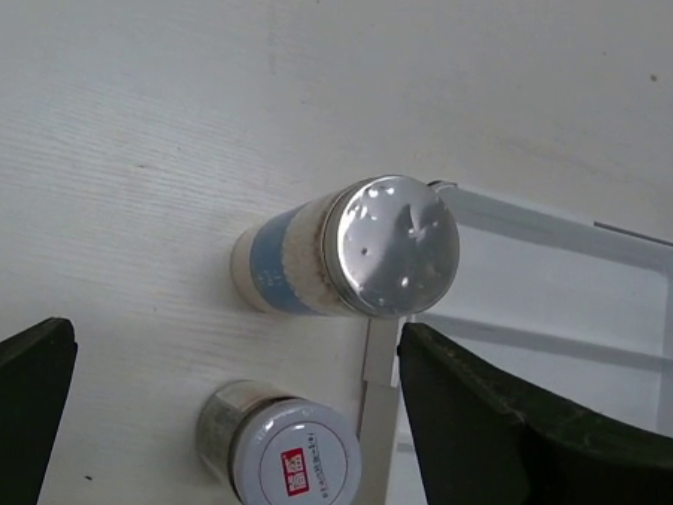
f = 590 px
For the short silver-lidded jar at pixel (x=370, y=248), the width is 0.052 meters.
Seen from the camera, the short silver-lidded jar at pixel (x=370, y=248) lies at a depth of 0.227 meters.
